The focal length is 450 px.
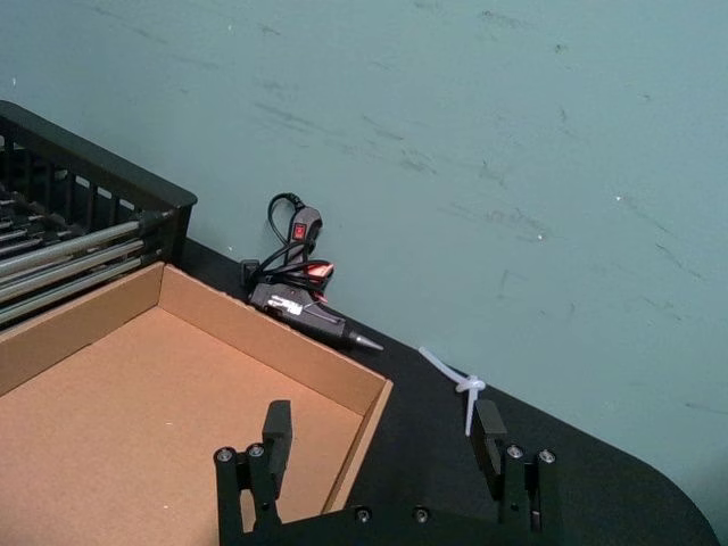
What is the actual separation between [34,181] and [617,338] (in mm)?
515

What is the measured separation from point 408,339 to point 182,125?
0.987 ft

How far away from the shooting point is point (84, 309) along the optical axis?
0.926 feet

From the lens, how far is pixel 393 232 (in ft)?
1.312

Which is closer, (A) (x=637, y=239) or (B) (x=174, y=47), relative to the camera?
(A) (x=637, y=239)

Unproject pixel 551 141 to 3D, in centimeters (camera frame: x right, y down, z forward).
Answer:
(13.9, -10.4, 33.6)

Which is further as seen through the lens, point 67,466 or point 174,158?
point 174,158

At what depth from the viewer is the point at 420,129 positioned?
36.2 cm

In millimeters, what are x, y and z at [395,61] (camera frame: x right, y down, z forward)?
(22, -171, 349)

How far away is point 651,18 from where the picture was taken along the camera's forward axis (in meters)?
0.292

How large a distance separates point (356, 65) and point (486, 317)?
0.792 ft

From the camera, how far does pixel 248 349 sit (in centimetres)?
34.5

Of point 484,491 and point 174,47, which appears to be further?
point 174,47

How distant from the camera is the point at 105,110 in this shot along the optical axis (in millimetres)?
453

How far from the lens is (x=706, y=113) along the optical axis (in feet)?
0.987

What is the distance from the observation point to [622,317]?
0.367 meters

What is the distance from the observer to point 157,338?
0.329m

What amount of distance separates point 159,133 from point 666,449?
56.0 centimetres

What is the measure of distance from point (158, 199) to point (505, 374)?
333 millimetres

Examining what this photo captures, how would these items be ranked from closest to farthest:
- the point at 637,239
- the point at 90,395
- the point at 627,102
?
the point at 90,395 < the point at 627,102 < the point at 637,239

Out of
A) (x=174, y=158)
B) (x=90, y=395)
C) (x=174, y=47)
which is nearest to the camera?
(x=90, y=395)

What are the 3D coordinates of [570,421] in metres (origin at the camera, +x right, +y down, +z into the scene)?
(0.189, 0.132, 0.414)

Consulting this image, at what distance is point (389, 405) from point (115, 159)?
0.979 feet
